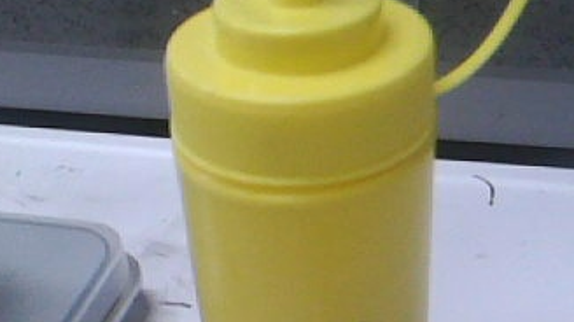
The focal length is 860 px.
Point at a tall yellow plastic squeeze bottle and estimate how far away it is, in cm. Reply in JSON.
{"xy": [301, 76], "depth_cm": 18.8}
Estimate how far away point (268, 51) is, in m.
0.186
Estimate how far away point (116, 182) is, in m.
0.453
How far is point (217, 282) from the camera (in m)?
0.212
